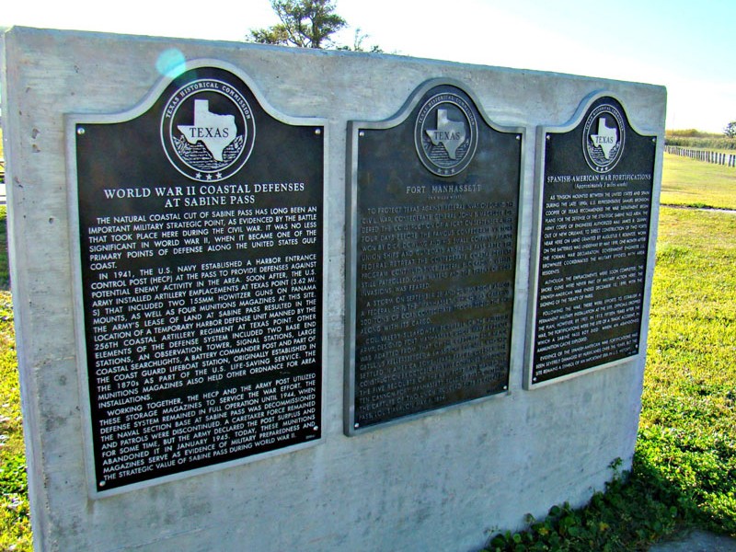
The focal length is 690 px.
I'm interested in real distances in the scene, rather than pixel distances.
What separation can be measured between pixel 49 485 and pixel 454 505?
248cm

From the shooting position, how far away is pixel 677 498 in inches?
209

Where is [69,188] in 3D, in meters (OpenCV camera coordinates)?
(-1.24, -0.37, 2.88)

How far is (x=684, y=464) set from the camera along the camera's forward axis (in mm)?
5695

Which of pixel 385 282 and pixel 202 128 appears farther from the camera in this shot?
pixel 385 282

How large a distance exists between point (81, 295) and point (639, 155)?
3.90m

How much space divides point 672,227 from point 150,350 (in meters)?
17.0

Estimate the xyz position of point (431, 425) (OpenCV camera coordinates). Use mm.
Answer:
(391, 926, 4277)

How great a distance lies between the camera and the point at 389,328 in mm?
3928

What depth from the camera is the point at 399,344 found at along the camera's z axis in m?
3.99

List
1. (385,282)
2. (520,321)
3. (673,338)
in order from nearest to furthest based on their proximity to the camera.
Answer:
(385,282)
(520,321)
(673,338)

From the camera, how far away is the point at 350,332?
3754 mm

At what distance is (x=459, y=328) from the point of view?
425 cm

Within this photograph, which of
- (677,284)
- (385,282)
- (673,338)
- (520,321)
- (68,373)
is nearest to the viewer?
(68,373)

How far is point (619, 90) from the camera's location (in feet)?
15.8

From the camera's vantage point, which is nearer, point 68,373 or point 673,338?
point 68,373

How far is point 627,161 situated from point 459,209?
5.30 ft

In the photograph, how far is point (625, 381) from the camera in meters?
5.38

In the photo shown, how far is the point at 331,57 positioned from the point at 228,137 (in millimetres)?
722

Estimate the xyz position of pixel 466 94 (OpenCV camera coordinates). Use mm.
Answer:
(566, -1040, 3949)

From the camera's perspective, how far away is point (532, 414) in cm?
481

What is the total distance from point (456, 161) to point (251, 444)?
1.94m

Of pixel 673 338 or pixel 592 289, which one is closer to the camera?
pixel 592 289
